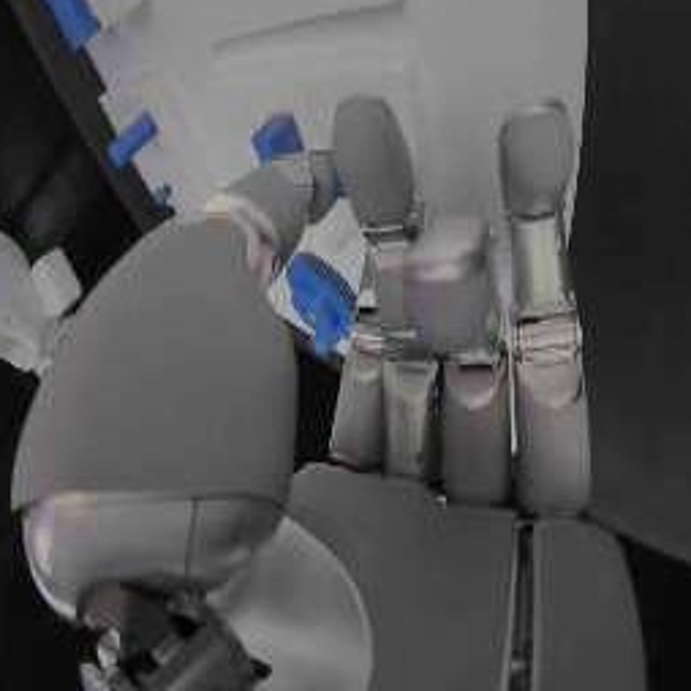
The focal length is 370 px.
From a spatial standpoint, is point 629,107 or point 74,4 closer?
point 629,107

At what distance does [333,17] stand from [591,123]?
0.087m

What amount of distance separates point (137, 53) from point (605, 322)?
0.968ft

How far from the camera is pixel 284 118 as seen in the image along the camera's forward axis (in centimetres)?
13.7

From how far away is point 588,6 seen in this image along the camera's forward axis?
0.062 m

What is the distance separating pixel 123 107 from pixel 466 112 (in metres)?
0.270

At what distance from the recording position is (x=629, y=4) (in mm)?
55

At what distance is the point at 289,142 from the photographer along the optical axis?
140 millimetres

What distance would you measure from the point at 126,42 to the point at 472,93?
237 mm

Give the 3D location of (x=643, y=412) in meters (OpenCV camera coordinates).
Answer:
(0.138, 0.031, 0.143)

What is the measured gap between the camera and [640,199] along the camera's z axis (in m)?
0.086

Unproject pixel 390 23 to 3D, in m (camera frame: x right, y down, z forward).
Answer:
(0.015, -0.079, 0.096)

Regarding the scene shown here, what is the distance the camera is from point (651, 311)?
0.354 ft

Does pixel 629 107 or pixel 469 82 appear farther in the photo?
pixel 469 82

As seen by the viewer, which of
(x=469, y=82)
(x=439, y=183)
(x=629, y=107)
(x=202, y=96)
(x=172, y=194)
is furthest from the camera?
(x=172, y=194)

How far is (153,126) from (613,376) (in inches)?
11.56

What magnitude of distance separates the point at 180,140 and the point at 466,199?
19.0cm

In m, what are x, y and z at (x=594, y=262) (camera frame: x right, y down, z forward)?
(0.088, -0.019, 0.113)

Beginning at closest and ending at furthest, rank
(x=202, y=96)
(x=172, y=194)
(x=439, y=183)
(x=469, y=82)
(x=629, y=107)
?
(x=629, y=107), (x=469, y=82), (x=439, y=183), (x=202, y=96), (x=172, y=194)

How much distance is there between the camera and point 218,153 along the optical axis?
0.690ft

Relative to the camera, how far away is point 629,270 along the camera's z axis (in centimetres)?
10.4

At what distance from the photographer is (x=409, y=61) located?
0.099m

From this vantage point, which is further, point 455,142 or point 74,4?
point 74,4
